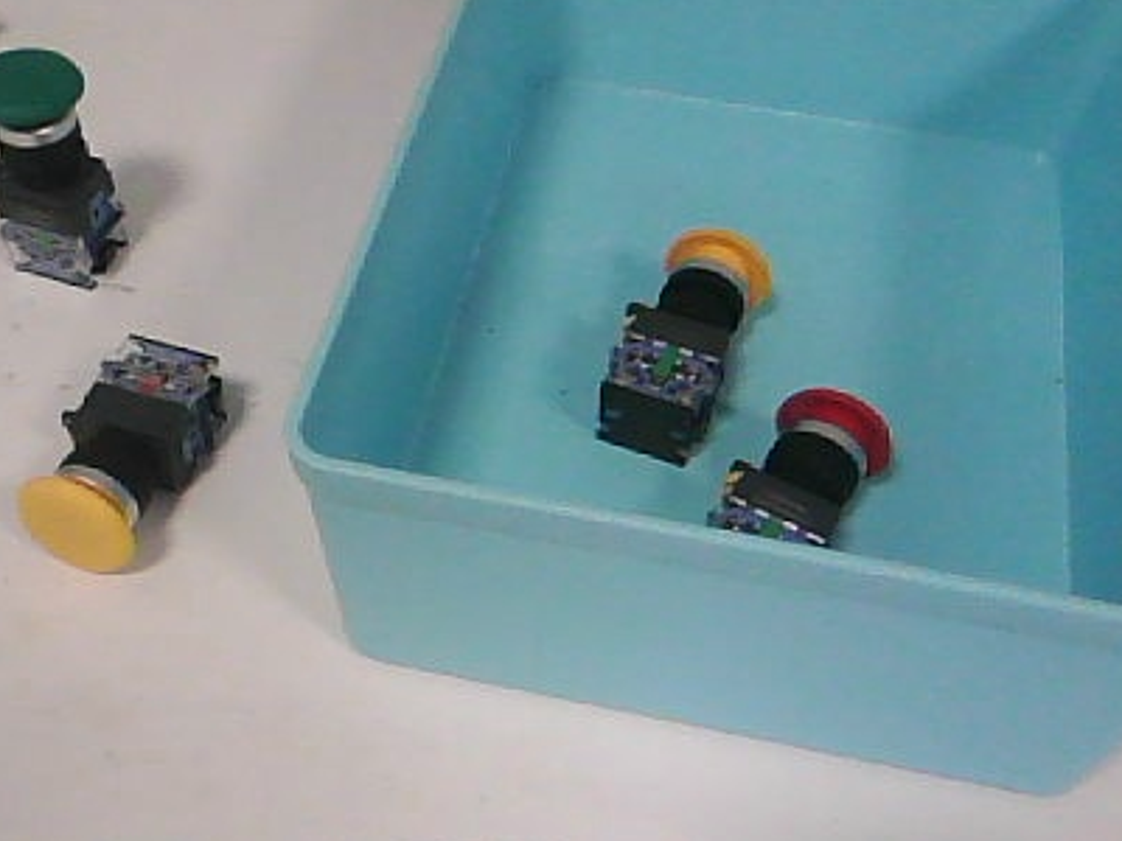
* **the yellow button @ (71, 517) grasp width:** 4 cm
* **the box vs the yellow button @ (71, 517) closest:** The yellow button
